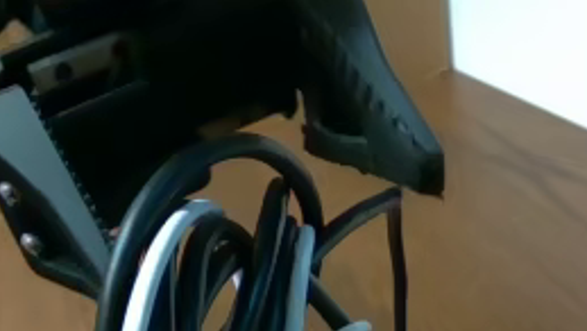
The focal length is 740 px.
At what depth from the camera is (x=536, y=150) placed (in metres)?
0.910

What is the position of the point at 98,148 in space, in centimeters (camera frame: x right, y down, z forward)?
(-6.3, -0.6, 23.2)

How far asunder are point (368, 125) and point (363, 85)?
0.012 m

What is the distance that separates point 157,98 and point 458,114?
2.733ft

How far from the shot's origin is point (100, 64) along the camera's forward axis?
0.226 metres

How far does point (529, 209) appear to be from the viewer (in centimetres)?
80.2

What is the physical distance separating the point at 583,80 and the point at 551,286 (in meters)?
0.324

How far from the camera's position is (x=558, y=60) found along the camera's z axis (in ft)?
3.115

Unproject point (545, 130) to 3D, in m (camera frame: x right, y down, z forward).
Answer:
(0.288, -0.040, 0.947)

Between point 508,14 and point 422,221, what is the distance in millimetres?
348

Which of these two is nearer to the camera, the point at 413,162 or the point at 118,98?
the point at 413,162

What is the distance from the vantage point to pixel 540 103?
101.0cm

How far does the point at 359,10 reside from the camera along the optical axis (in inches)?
8.79

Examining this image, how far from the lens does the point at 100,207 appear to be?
0.233 m

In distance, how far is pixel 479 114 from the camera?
39.96 inches

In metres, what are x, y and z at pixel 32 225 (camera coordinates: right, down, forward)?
(-0.078, 0.018, 0.210)

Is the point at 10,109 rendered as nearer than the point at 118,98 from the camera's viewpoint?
Yes

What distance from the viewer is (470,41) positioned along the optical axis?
1117mm

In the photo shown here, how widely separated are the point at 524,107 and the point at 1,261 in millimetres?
693

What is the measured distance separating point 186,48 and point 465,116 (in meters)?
0.832
